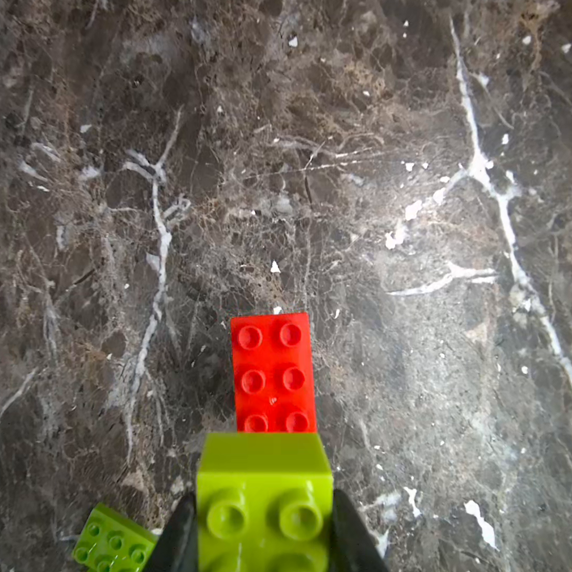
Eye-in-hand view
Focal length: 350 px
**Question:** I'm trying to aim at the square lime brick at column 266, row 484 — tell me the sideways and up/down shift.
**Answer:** 2 millimetres to the right; 19 millimetres up

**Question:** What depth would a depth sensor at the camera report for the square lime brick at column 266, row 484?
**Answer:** 79 millimetres

